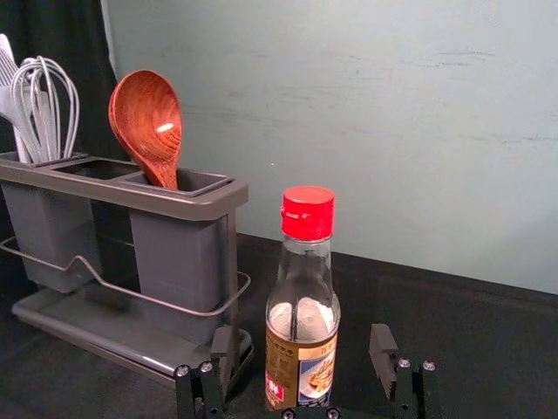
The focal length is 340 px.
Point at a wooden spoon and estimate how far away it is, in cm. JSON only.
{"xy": [147, 121], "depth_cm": 26.0}
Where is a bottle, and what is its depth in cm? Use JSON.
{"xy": [302, 305], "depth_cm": 19.9}
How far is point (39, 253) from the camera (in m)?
0.310
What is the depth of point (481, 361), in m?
0.312
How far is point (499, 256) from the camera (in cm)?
71.6
